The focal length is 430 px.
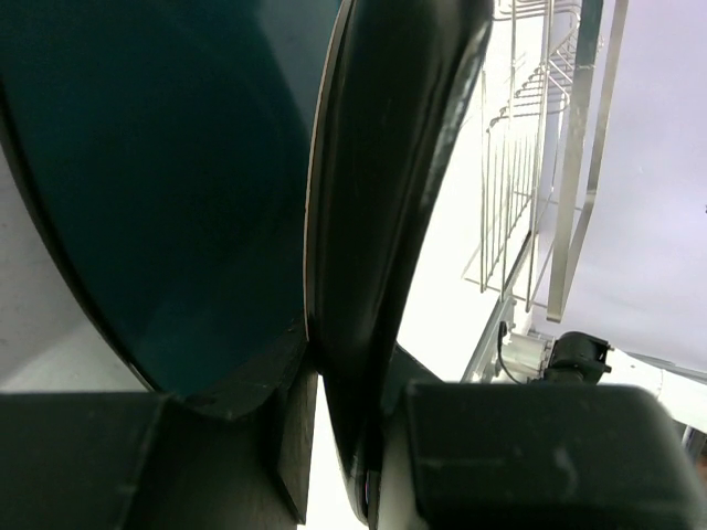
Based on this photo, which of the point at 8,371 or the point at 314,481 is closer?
the point at 8,371

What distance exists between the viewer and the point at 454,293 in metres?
0.50

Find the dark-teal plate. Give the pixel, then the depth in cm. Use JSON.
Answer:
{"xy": [144, 166], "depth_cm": 14.3}

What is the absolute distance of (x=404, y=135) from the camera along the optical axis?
0.07 metres

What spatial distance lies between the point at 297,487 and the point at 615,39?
2.119 ft

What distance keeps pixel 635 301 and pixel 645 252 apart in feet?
0.42

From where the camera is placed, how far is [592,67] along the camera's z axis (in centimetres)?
31.0

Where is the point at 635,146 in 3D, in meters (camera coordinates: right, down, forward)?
(0.474, -0.212, 0.725)

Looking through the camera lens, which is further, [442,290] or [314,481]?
[442,290]

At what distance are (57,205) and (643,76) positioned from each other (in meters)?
0.81

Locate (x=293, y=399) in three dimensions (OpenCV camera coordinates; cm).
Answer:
(-1.2, 2.5, 8.3)

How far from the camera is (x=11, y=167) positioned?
11.4 centimetres

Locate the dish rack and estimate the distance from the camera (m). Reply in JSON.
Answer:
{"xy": [573, 166], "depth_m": 0.359}

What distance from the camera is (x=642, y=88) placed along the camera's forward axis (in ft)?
2.21

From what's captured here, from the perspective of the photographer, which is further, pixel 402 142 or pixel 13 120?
pixel 13 120

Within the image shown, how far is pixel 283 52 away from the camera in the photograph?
0.611ft

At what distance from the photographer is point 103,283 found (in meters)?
0.14

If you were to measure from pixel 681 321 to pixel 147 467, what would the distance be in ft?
3.56

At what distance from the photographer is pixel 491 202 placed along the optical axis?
0.54 meters
